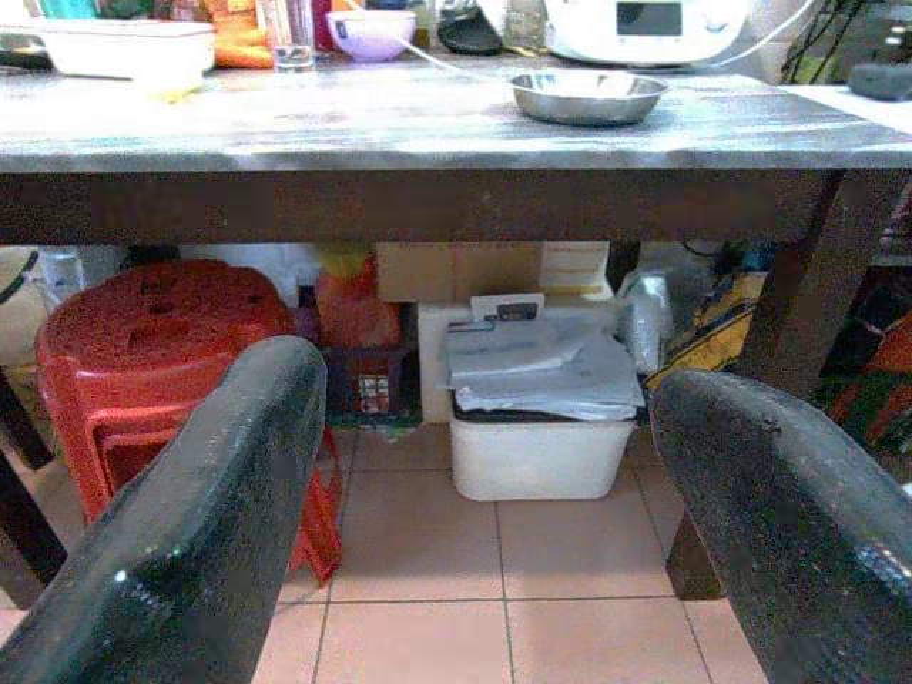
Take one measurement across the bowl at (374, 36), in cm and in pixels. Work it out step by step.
Real span ≈ 11.9 cm
Edges: (332, 36), (411, 36)
Span in the image = 411 - 332 = 79 px
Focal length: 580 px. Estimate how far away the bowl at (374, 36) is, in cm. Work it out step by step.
Distance = focal length × real span / span in the image = 580 × 11.9 / 79 = 87.4 cm
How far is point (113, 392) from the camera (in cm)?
66.4
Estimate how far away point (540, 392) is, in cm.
93.8
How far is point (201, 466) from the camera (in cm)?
6.4
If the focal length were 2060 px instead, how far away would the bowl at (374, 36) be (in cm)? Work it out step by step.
Distance = focal length × real span / span in the image = 2060 × 11.9 / 79 = 310.3 cm
